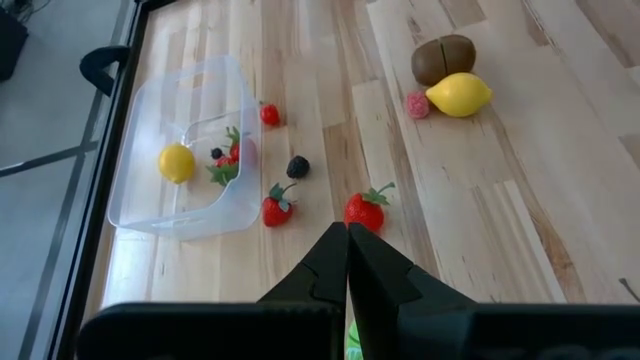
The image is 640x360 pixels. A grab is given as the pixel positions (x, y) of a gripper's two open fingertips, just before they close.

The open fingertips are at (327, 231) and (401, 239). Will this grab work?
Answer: No

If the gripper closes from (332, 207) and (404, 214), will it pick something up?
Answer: Yes

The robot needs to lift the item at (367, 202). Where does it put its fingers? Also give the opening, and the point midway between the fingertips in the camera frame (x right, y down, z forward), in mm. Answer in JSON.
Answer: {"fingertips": [[338, 222], [396, 196]], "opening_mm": 61, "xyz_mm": [43, 26, 314]}

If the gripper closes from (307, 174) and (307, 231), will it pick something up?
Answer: No

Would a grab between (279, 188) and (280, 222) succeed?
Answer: No

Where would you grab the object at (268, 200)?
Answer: [[279, 171], [279, 242]]

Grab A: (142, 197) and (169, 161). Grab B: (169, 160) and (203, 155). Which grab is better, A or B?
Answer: B

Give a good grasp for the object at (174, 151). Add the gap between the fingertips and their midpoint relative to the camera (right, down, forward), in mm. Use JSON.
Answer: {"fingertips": [[173, 198], [194, 139]], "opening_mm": 83, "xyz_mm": [-174, -19, 406]}

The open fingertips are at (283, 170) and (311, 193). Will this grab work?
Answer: No

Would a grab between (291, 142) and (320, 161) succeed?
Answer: No

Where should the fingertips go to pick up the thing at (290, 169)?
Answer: [[284, 165], [315, 175]]

